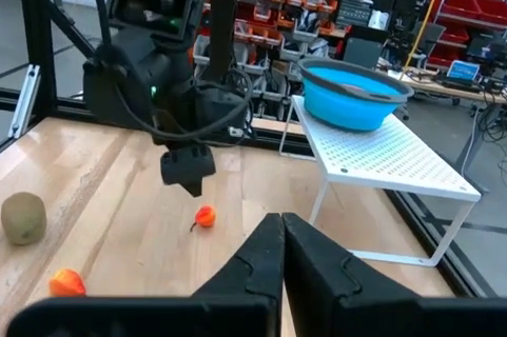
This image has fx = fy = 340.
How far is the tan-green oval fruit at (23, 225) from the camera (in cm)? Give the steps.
Real size ≈ 6.5 cm
Endpoints: (23, 192), (23, 244)
Size in the image = 244 - 192 = 52 px
Distance from the camera = focal length × real size / size in the image = 340 × 6.5 / 52 = 42.5 cm
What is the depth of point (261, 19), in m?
2.152
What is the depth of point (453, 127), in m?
3.907
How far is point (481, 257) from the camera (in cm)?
200.9
